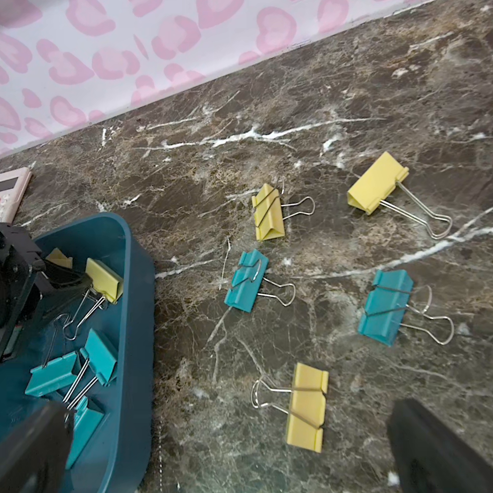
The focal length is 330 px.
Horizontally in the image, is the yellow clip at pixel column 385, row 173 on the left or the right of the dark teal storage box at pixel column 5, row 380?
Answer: right
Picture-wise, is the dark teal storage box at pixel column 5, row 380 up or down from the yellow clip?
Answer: down
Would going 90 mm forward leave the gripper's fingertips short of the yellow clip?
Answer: Yep
